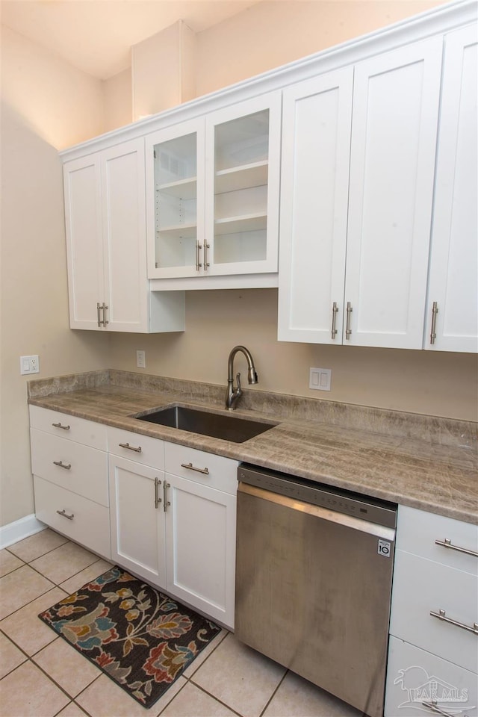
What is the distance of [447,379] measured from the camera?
5.18 feet

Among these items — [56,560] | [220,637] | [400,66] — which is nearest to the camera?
[400,66]

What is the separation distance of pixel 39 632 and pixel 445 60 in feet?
9.03

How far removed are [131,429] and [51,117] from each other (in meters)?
2.07

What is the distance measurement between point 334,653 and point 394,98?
6.42 feet

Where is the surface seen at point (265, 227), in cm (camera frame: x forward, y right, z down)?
(182, 13, -64)

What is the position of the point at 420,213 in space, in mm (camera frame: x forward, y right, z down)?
(1311, 640, -508)

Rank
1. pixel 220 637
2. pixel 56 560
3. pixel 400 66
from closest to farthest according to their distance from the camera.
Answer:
pixel 400 66 < pixel 220 637 < pixel 56 560

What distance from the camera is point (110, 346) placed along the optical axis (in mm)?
2881

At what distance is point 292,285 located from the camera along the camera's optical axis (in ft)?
5.30

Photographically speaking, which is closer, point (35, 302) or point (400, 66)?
point (400, 66)

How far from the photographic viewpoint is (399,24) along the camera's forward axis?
4.21ft

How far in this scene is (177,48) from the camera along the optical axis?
2.10m

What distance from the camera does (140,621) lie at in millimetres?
1716

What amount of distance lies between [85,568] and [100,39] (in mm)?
3096

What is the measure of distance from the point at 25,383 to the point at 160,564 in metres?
1.39

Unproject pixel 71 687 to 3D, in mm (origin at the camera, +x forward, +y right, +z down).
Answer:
(1430, -644, 1263)

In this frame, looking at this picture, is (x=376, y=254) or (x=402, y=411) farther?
(x=402, y=411)

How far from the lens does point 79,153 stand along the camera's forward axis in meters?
2.33

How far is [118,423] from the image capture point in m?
1.88

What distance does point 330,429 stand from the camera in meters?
1.78

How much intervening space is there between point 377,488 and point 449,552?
0.25 m

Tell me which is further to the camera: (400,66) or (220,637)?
(220,637)
